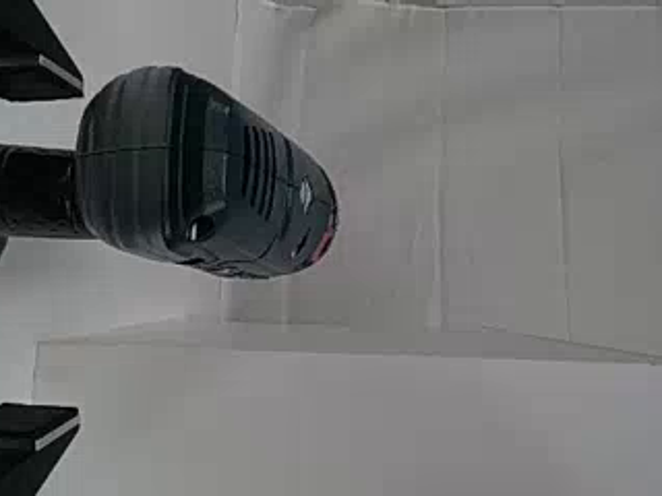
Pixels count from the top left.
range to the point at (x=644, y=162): 90.8 centimetres
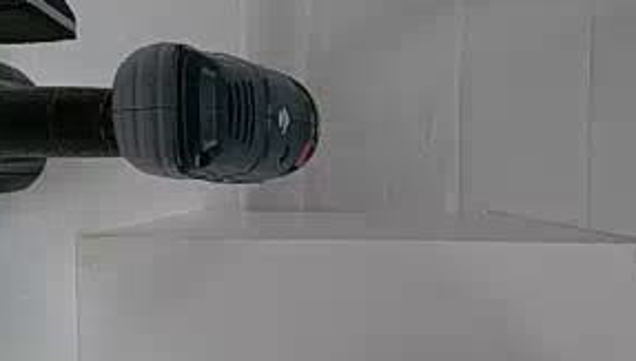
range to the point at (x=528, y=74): 89.5 centimetres
